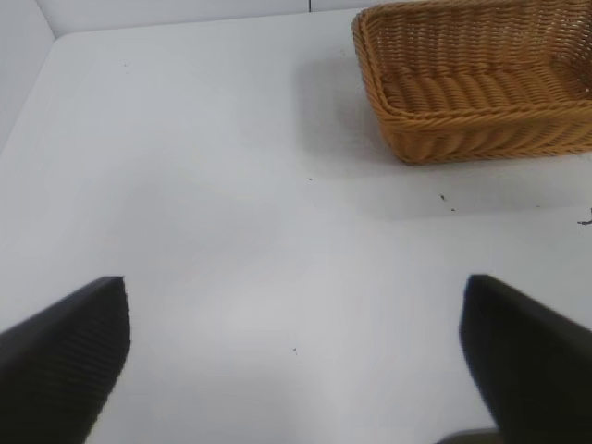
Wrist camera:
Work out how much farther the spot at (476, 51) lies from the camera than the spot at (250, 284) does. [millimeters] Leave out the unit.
133

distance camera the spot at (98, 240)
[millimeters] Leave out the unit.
412

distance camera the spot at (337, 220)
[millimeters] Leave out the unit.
418

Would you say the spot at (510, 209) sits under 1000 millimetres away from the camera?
yes

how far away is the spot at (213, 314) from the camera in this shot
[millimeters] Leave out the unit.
367

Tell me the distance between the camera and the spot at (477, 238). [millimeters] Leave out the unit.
404

